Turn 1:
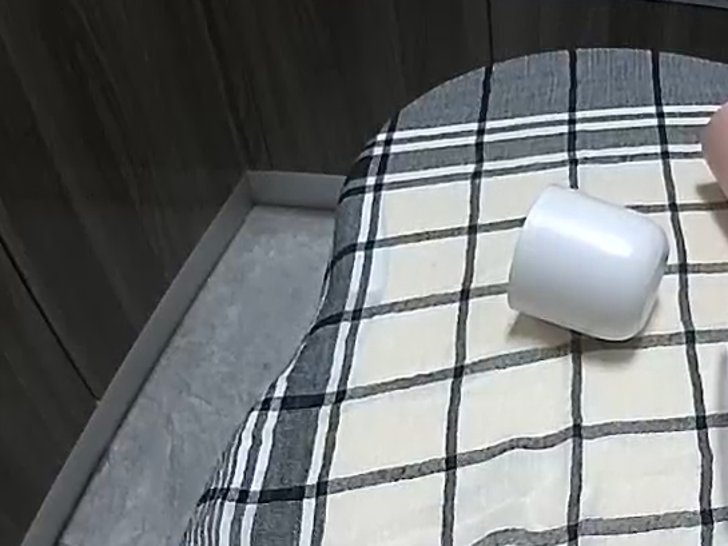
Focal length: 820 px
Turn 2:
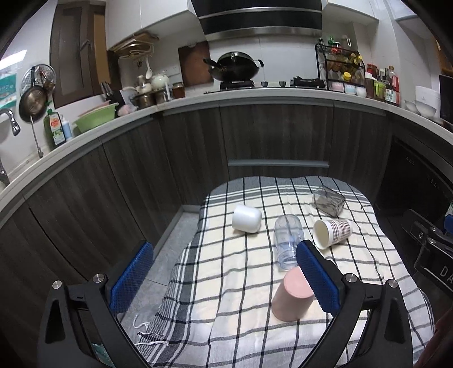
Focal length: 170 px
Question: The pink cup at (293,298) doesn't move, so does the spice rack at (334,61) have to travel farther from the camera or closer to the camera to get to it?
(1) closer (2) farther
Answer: 1

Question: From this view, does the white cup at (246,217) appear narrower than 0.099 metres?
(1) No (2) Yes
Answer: 2

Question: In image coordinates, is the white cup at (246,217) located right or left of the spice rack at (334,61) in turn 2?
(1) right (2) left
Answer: 2

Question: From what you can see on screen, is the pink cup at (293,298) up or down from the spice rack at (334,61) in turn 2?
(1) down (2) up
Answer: 1

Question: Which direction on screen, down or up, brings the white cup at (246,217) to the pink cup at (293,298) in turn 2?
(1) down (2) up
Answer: 1

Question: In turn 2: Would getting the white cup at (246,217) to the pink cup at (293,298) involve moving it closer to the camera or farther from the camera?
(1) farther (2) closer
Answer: 2

